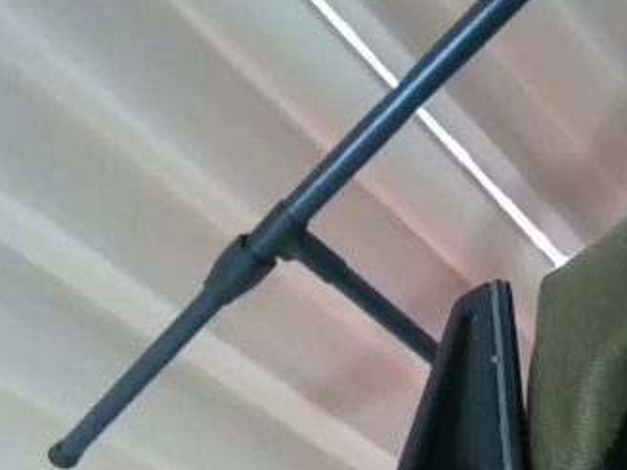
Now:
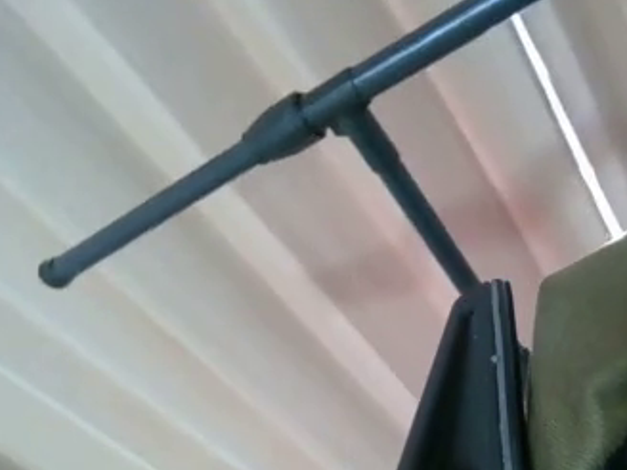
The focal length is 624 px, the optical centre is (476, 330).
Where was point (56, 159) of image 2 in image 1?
[44, 351]
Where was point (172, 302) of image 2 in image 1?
[181, 455]
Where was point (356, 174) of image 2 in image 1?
[319, 291]
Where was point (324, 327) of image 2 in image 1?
[329, 439]
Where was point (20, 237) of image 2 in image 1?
[24, 430]
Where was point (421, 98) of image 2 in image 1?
[361, 206]
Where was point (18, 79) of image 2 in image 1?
out of view
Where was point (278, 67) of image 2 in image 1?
[227, 215]
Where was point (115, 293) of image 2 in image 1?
[125, 461]
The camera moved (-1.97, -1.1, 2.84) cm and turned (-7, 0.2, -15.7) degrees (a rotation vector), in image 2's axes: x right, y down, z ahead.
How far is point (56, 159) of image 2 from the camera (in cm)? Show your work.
Match in image 1: (44, 351)
Lens distortion: small
With the camera's turn undone = (44, 351) rotated by (7, -0.2, 15.7) degrees = (55, 155)
Disparity in y = 155 - 159 = -4 px, too small to triangulate
Estimated depth: about 71.8 cm
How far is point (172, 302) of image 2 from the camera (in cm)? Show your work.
Match in image 1: (181, 455)
Lens distortion: small
With the camera's turn undone = (181, 455) rotated by (7, -0.2, 15.7) degrees = (169, 295)
Disparity in y = 295 - 302 = -7 px, too small to triangulate
Estimated depth: about 85.2 cm
